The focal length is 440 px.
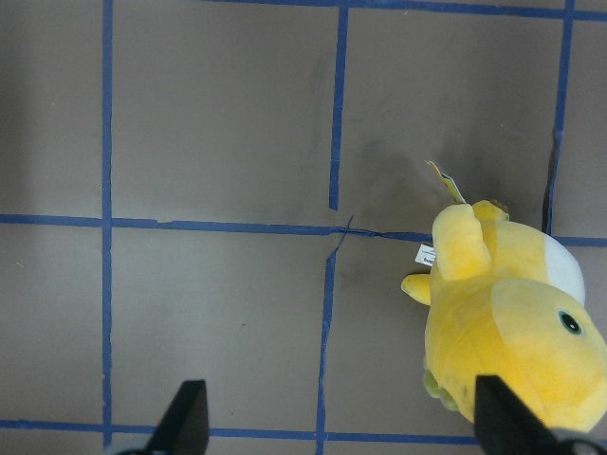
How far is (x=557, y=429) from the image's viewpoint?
251 millimetres

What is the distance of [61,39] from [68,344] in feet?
1.07

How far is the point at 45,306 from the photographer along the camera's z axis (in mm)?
483

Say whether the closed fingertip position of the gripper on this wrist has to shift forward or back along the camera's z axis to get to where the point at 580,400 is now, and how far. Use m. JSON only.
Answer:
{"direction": "forward", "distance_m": 0.100}

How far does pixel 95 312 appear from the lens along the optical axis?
485 mm

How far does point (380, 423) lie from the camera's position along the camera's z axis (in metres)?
0.50

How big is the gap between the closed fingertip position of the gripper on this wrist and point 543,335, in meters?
0.18

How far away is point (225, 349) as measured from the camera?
0.49m

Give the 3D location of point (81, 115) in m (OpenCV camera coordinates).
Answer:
(-0.235, -0.120, 0.462)

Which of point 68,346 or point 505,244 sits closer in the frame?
point 505,244

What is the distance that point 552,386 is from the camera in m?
0.26

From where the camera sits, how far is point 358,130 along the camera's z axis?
466 millimetres

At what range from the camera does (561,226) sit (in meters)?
0.48

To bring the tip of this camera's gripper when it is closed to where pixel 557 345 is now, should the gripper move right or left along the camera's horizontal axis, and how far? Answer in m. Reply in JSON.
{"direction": "right", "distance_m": 0.143}

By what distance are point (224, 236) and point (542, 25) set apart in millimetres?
401

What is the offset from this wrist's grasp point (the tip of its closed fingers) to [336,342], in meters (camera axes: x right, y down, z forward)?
(0.023, 0.069, 0.330)

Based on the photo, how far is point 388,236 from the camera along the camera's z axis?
479mm

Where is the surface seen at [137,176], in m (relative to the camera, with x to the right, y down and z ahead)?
(-0.178, -0.056, 0.470)

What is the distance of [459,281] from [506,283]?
1.47 inches

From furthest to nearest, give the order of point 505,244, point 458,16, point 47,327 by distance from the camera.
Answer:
1. point 47,327
2. point 458,16
3. point 505,244

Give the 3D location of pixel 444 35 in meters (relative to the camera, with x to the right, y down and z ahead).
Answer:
(0.145, -0.201, 0.457)

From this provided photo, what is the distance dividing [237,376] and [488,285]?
0.984 ft

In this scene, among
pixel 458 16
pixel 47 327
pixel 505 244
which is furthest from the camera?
pixel 47 327

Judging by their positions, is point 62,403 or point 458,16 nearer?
point 458,16

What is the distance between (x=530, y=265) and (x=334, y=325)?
220mm

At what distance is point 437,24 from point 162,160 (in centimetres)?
32.1
